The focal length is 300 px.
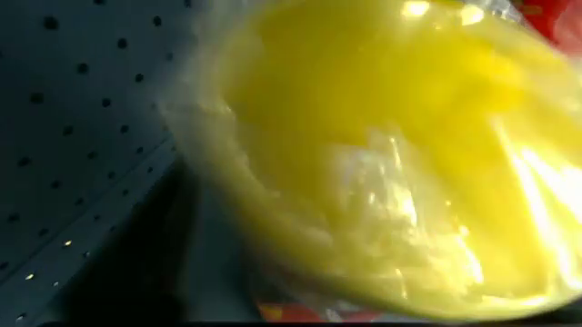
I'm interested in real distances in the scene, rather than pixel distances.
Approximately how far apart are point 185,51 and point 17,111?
10.4 cm

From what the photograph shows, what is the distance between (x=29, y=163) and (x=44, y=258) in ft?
0.245

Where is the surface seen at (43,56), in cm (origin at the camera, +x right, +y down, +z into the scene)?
(-11.7, -5.4, 14.2)

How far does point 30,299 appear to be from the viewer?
204 mm

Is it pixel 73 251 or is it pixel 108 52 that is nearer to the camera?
pixel 108 52

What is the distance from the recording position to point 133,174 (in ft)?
0.739

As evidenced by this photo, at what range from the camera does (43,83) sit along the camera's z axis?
0.147 meters

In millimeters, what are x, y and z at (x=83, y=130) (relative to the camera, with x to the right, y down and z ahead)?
(-121, -24, 176)

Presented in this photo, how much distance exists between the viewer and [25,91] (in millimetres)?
143

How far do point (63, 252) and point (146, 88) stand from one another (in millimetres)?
127

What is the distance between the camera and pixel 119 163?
211 millimetres

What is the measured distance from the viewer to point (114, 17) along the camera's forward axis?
16.1cm

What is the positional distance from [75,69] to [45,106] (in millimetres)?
24

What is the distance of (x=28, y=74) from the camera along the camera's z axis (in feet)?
0.463

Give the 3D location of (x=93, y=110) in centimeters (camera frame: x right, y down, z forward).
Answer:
(-11.5, -3.5, 17.5)

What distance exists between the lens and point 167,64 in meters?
0.204

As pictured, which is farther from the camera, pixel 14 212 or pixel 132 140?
pixel 132 140

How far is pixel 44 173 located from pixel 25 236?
0.044 metres

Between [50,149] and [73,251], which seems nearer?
[50,149]

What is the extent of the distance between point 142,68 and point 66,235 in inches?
4.90

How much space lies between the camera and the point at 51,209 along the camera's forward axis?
0.185 metres
